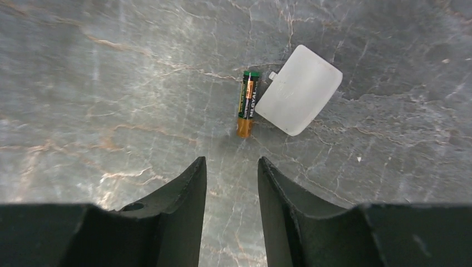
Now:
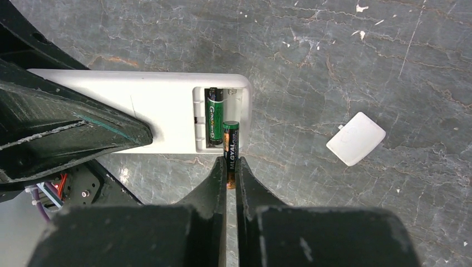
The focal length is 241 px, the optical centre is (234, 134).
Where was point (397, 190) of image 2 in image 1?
[358, 158]
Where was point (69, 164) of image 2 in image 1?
moved
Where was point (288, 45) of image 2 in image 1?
out of view
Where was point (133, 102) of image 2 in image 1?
out of view
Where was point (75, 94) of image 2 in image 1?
out of view
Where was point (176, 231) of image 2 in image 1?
on the gripper
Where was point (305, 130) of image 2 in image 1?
[222, 79]
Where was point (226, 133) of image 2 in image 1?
moved
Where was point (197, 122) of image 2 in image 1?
out of view
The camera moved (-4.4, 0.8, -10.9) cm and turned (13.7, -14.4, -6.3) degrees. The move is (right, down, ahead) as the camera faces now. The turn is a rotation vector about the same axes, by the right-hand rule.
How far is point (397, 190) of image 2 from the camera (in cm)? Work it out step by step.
Match in image 1: (358, 158)
Lens distortion: small
Without the rotation = (358, 158) rotated by (-13.7, 14.4, 6.3) degrees = (453, 252)
Shift in y = 252 - 190 = 62 px
Pixels from centre = 252 - 134 = 118 px
Depth = (focal length * move down - pixels from centre * move ahead) / shift = (241 * 0.8 - 118 * (-10.9)) / 62 = (192.8 - (-1286.2)) / 62 = 1479 / 62 = 23.9 cm
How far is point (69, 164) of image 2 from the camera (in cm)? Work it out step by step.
Match in image 1: it moved, so can't triangulate
Estimated depth ≈ 14.1 cm
